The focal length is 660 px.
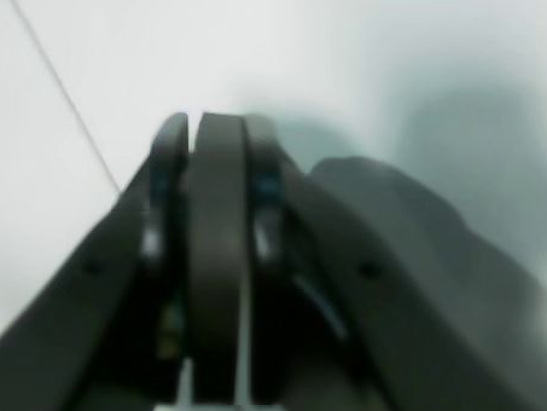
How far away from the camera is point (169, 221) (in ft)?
0.300

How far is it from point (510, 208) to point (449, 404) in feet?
0.261

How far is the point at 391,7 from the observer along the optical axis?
13.9 centimetres

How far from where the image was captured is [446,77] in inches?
5.39

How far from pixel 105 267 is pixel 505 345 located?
3.66 inches

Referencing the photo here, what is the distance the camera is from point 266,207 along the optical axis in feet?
0.300

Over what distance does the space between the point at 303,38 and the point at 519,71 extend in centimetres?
4.4

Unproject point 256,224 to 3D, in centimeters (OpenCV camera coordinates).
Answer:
(-0.3, 0.3, 9.1)

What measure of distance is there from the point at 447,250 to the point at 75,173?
9.5cm

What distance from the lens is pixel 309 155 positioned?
0.149 meters

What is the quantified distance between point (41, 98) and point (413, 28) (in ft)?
0.313

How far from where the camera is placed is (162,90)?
0.159 m

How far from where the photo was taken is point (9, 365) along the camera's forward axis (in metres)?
0.067

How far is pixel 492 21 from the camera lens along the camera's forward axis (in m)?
0.133

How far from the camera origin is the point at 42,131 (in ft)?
0.565

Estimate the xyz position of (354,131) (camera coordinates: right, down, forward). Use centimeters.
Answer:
(1.7, -1.6, 14.5)

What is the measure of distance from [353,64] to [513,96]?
0.033 m

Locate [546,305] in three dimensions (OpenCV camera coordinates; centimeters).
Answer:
(5.5, 2.0, 13.7)
